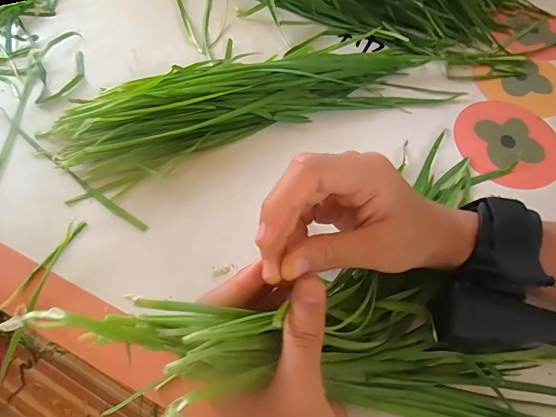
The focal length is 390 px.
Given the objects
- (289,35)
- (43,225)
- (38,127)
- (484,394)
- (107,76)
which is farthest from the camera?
(289,35)

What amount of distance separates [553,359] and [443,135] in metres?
0.191

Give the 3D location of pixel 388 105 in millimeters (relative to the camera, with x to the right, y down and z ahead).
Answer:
(100, -94, 352)

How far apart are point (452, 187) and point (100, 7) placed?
0.380 meters

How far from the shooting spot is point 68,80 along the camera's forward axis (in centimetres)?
34.3

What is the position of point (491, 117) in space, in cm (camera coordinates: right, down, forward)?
(19.6, -8.4, 35.6)

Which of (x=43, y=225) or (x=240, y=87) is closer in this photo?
(x=43, y=225)

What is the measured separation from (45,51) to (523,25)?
0.501 m

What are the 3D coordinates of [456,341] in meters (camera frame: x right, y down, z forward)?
(0.102, 0.076, 0.220)

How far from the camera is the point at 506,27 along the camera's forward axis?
0.422 meters

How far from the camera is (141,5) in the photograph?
0.398 meters

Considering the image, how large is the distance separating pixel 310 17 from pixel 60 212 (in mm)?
307

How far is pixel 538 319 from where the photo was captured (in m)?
0.232

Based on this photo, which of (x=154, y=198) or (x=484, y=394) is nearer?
(x=484, y=394)

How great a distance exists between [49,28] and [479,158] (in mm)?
419

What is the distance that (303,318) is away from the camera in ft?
0.604

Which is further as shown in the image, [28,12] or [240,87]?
[28,12]

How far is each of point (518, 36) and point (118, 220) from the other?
44.2cm

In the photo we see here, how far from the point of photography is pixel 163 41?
1.234 ft

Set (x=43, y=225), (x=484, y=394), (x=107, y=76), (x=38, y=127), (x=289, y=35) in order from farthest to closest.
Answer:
(x=289, y=35) > (x=107, y=76) > (x=38, y=127) > (x=43, y=225) > (x=484, y=394)

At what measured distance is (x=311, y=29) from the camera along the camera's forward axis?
0.401 meters

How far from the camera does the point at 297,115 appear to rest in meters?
0.333

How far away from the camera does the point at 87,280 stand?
0.838 ft
